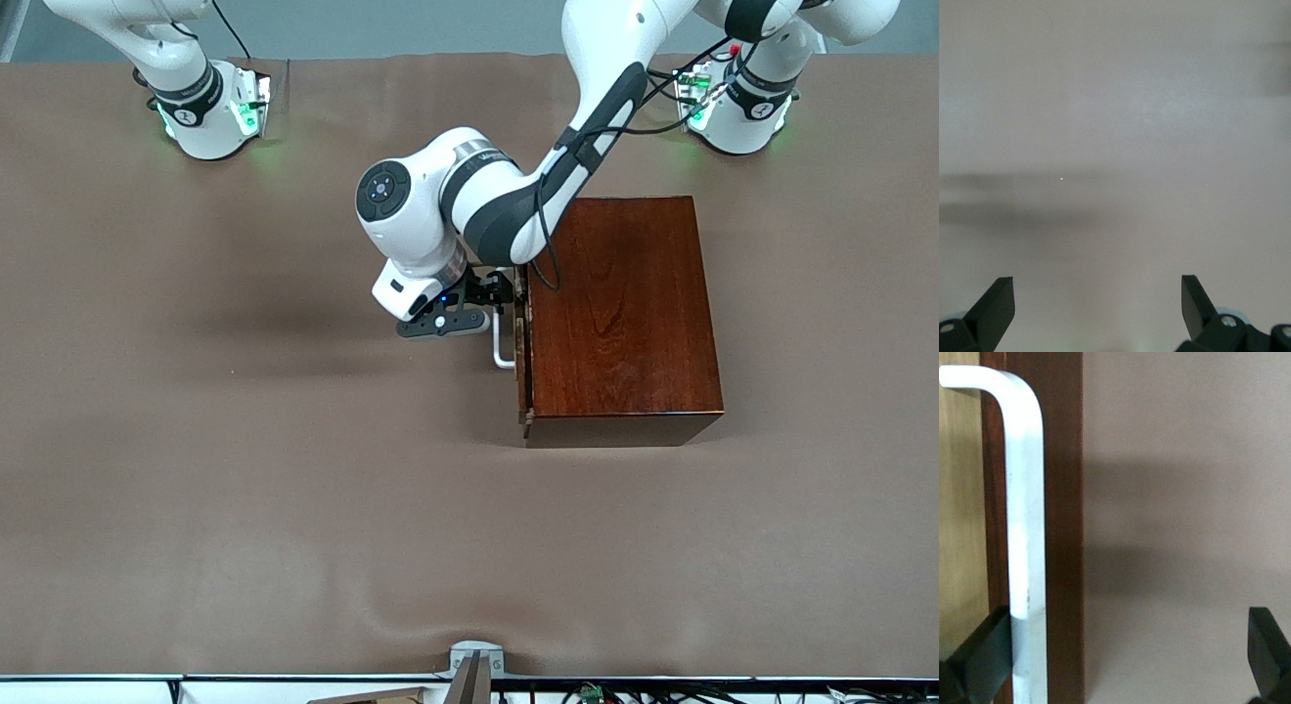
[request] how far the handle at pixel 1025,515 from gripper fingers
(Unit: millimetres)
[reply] roughly 69 millimetres
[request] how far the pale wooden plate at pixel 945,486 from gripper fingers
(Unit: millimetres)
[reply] roughly 93 millimetres
